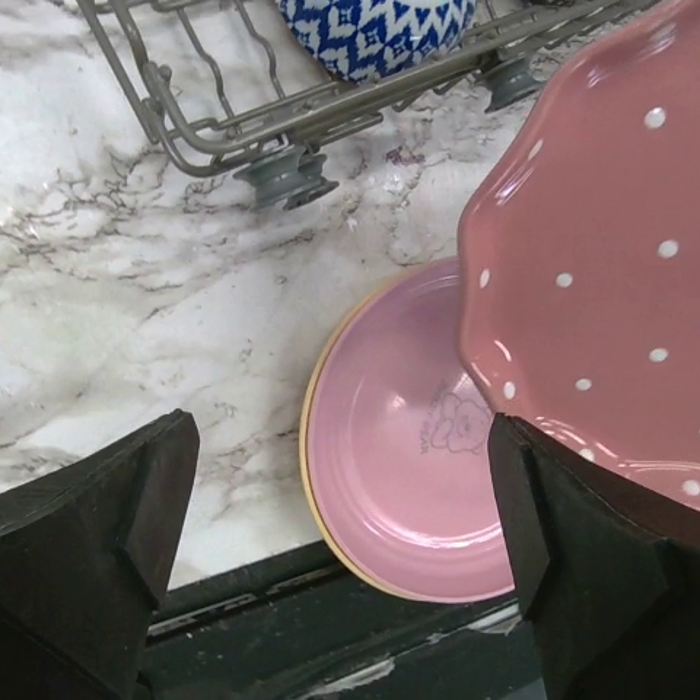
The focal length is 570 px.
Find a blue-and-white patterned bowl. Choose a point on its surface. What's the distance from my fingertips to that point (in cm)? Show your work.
Where the fingertips would meet: pixel (342, 429), depth ≈ 14.9 cm
Blue-and-white patterned bowl: pixel (365, 40), depth ≈ 27.0 cm
Forward = object depth - fingertip depth = 27.0 - 14.9 = 12.1 cm
Right of the fingertips ≈ 0.5 cm
Down from the fingertips ≈ -17.0 cm
Total distance = √(forward² + right² + down²) = √(12.1² + 0.5² + (-17.0)²) = 20.9 cm
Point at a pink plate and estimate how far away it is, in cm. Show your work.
Position in the image: (397, 467)
Opposite edges: (379, 293), (419, 599)
Apparent size = √((419 - 379)² + (599 - 293)²) = 309 px
Real size ≈ 17.3 cm
Distance from the camera = focal length × real size / apparent size = 570 × 17.3 / 309 = 31.9 cm
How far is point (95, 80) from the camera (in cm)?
26.7
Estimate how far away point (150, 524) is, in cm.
11.8
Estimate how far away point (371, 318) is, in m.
0.301
